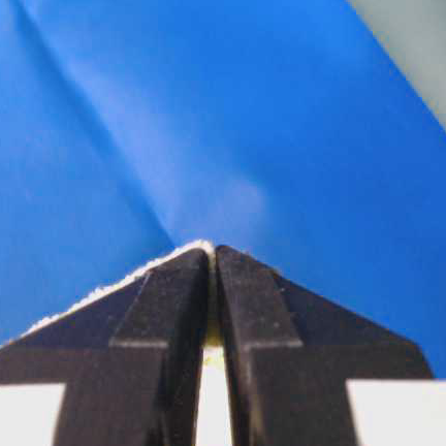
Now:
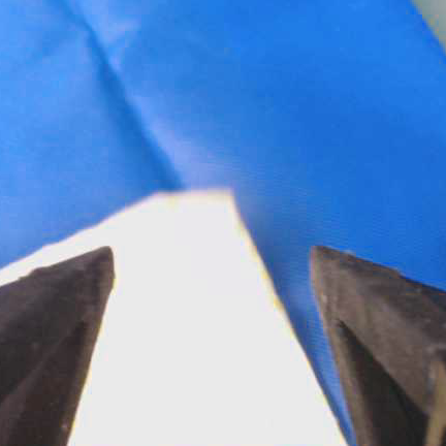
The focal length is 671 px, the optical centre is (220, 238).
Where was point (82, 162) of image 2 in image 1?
[9, 104]
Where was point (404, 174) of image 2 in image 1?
[300, 89]
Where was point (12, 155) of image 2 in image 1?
out of view
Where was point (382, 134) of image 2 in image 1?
[279, 55]
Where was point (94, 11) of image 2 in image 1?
out of view
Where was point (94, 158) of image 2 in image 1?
[20, 99]
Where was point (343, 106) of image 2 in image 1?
[243, 34]
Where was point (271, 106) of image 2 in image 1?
[178, 40]
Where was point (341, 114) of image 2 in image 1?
[242, 41]
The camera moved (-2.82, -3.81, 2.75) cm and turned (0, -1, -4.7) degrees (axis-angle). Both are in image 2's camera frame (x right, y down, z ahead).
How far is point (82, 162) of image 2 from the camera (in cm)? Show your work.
Match in image 1: (9, 104)
Lens distortion: small
With the camera's turn undone = (9, 104) rotated by (0, 1, 4.7) degrees = (33, 88)
Parallax in y = 88 − 162 = -74 px
Pixels from centre = 88 − 238 = -150 px
Depth = (focal length × move down − pixels from centre × move ahead) ÷ parallax = (671 × (-3.81) − (-150) × 2.75) ÷ (-74) = (-2556.51 − (-412.5)) ÷ (-74) = -2144.01 ÷ (-74) = 29.0 cm
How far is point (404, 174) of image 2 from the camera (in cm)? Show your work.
Match in image 1: (300, 89)
Lens distortion: small
With the camera's turn undone = (300, 89) rotated by (0, 1, 4.7) degrees = (324, 96)
Parallax in x = 324 − 404 = -80 px
Pixels from centre = 324 − 220 = 104 px
Depth = (focal length × move right − pixels from centre × move ahead) ÷ parallax = (671 × (-2.82) − 104 × 2.75) ÷ (-80) = (-1892.22 − 286) ÷ (-80) = -2178.22 ÷ (-80) = 27.2 cm
